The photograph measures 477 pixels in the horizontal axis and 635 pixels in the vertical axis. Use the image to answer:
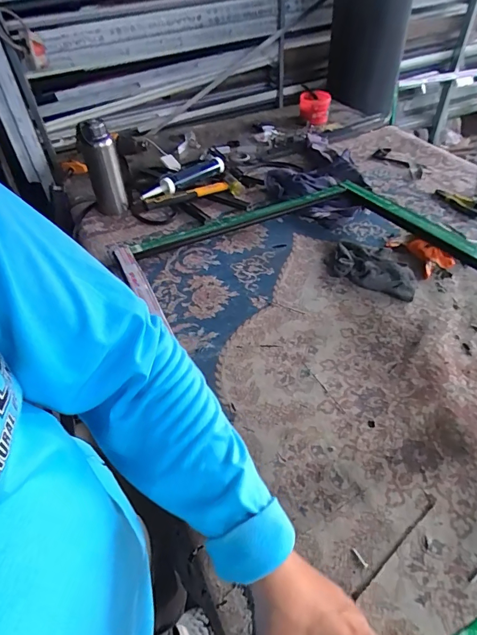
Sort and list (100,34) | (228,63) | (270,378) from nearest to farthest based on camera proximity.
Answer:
(270,378), (100,34), (228,63)

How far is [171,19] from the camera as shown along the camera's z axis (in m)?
1.569

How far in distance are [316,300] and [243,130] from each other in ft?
3.573

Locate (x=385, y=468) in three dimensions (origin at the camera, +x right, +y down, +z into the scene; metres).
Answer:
(0.226, 0.232, 0.601)

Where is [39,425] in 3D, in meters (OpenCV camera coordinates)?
(-0.151, 0.082, 0.298)

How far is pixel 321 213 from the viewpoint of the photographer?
1.095 m

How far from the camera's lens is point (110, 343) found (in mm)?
309

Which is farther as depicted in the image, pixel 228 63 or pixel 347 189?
pixel 228 63

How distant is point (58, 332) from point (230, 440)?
0.170 m

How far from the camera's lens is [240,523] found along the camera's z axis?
307 millimetres

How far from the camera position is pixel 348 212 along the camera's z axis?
1.116 meters

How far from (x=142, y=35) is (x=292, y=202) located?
1023 millimetres

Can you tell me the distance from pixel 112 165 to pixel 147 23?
88.1 cm

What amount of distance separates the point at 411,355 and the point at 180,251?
0.592 metres

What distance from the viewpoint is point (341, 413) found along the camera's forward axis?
2.200 feet

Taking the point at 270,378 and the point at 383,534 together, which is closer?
the point at 383,534

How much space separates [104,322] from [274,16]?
82.15 inches

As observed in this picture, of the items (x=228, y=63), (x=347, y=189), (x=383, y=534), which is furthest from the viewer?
(x=228, y=63)

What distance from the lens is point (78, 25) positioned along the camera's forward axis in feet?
4.884

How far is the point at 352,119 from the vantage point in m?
1.648

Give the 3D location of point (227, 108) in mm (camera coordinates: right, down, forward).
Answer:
(-56, -1071, 2002)

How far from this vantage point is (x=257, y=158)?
55.01 inches
